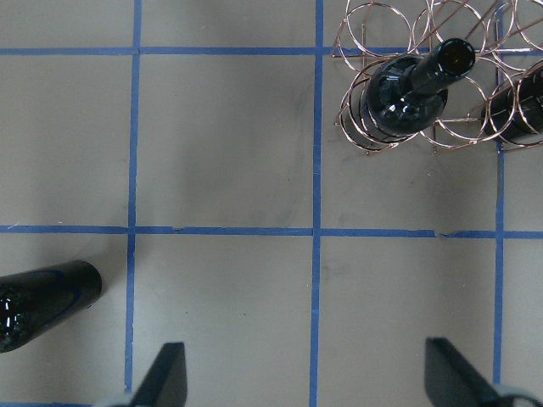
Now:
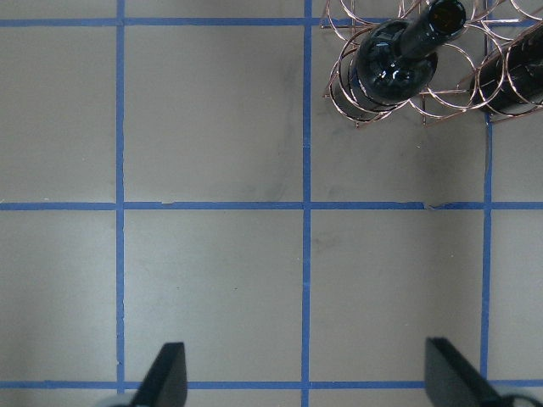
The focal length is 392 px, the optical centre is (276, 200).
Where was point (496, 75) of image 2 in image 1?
[508, 105]
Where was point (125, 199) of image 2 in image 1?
[137, 224]
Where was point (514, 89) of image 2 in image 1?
[525, 120]
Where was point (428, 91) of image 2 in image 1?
[438, 120]
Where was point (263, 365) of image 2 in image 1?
[271, 392]
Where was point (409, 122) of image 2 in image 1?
[420, 150]
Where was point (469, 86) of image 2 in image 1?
[480, 115]
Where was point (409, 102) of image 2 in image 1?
[419, 133]
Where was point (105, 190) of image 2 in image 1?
[117, 214]
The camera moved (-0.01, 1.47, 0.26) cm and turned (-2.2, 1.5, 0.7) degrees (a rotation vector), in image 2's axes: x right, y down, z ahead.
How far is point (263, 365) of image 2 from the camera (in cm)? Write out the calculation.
Match in image 1: (271, 392)
Lens distortion: small
With the camera's turn undone = (271, 392) rotated by (2.2, -1.5, -0.7) degrees = (263, 374)
Parallax in y = 374 - 365 = 9 px, too small to triangulate
Depth by eye ≈ 51.9 cm
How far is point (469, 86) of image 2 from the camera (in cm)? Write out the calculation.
Match in image 1: (480, 115)
Lens distortion: small
With the camera's turn undone = (480, 115) rotated by (2.2, -1.5, -0.7) degrees = (468, 98)
Parallax in y = 98 - 86 = 12 px
Pixels from centre = 98 - 200 = -102 px
Depth = (focal length * move down - pixels from centre * move ahead) / parallax = (392 * 1.47 - (-102) * 0.26) / 12 = (576.24 - (-26.52)) / 12 = 602.76 / 12 = 50.2 cm
